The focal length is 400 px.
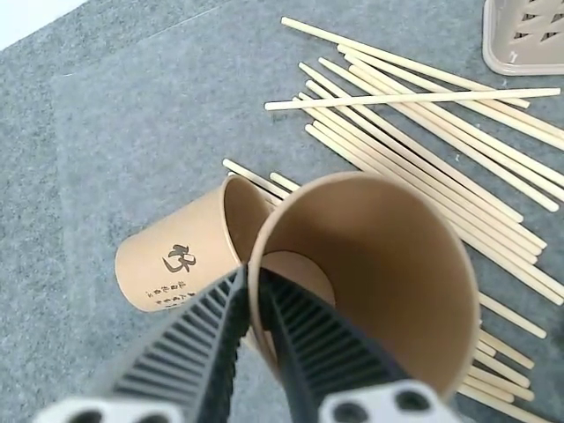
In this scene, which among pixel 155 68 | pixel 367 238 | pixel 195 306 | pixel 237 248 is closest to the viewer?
pixel 195 306

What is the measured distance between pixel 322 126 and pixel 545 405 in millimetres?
218

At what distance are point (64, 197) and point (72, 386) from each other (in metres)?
0.15

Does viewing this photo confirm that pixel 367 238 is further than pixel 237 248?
No

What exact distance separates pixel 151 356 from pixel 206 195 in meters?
0.15

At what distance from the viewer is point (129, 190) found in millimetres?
323

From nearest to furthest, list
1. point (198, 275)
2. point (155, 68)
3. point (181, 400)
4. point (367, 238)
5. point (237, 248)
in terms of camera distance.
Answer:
point (181, 400)
point (367, 238)
point (198, 275)
point (237, 248)
point (155, 68)

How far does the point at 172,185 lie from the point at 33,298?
14.2 cm

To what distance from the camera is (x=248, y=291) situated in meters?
0.12

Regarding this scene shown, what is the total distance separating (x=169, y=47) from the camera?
0.35 m

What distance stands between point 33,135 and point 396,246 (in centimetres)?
35.2

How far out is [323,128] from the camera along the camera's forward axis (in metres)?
0.29

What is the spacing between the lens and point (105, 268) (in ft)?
1.01

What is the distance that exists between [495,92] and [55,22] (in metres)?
0.41

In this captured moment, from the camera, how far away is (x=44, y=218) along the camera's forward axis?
0.34 metres

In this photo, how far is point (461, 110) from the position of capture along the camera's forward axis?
27.4cm

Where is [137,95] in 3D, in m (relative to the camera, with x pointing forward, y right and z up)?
(0.349, -0.125, 0.102)

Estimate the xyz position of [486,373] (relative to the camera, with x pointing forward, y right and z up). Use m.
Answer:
(0.224, 0.115, -0.090)

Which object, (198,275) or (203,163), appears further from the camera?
(203,163)

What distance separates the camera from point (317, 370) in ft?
0.28

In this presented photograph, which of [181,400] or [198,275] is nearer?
[181,400]

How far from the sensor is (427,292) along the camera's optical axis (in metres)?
0.15

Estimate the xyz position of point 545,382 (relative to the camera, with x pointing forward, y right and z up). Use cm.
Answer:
(21.9, 14.7, -9.4)
